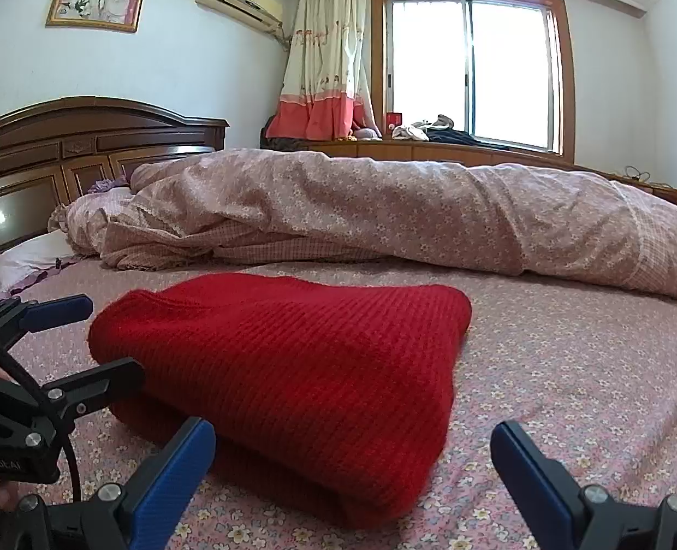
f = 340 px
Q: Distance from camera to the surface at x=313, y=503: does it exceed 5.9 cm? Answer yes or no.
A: Yes
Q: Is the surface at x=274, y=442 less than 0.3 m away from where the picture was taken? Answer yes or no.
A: Yes
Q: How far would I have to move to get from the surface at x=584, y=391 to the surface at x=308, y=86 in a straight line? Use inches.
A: They're about 106.8 in apart.
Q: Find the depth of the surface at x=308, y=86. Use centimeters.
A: The camera is 235.6 cm from the surface at x=308, y=86.
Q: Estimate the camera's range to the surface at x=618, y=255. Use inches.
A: Roughly 15.5 in from the viewpoint.
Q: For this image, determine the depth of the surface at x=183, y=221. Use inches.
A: The camera is 22.1 in from the surface at x=183, y=221.
